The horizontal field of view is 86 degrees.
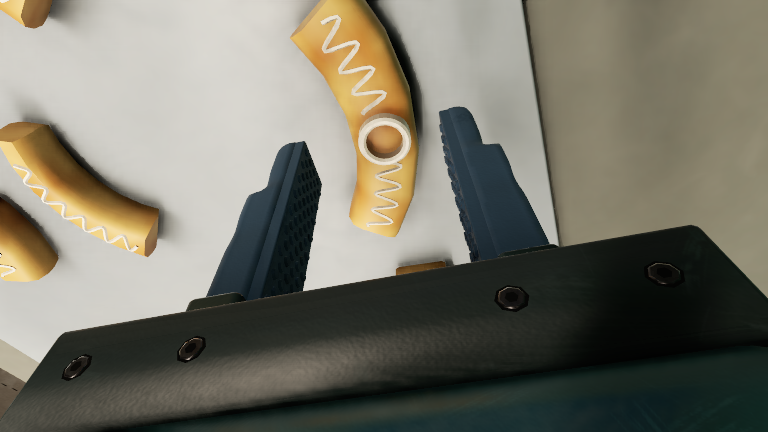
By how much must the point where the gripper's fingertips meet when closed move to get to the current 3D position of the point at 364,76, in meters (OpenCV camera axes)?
(-0.005, -0.029, 0.008)

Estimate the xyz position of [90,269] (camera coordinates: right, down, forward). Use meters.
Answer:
(-0.177, 0.032, 0.249)

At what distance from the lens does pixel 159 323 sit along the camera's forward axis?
7.2cm

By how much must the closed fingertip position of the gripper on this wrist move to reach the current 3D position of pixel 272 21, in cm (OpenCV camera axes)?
(-4.2, -5.3, 1.4)

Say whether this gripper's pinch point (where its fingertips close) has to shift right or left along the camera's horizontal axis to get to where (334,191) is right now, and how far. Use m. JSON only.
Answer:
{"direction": "left", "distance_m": 0.023}

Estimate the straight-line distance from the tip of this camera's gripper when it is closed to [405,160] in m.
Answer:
0.034

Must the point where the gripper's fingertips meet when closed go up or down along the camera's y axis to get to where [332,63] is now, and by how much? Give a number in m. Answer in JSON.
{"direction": "up", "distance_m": 0.033}

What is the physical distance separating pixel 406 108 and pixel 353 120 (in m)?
0.023

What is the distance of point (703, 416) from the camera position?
0.138 ft

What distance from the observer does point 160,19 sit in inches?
6.43

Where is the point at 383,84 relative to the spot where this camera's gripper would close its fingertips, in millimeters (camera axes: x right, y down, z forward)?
(2, -27, 10)

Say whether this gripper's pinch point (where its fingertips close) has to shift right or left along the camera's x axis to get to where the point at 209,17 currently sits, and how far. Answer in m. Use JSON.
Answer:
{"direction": "left", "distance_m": 0.067}

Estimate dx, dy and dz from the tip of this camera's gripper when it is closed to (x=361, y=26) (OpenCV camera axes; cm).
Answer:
(-0.6, -4.4, -0.2)

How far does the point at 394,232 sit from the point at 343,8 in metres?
0.106

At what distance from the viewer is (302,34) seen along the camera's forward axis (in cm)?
14.9

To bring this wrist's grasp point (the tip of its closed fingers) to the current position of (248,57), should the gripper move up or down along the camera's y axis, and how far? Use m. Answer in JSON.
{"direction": "up", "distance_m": 0.042}

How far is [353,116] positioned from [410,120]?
24 mm

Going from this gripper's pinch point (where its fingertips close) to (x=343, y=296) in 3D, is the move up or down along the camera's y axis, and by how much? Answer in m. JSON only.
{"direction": "down", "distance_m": 0.037}

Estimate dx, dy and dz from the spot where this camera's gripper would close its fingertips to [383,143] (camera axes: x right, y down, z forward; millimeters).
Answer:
(2, -7, 26)

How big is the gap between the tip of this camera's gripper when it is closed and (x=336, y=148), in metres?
0.054
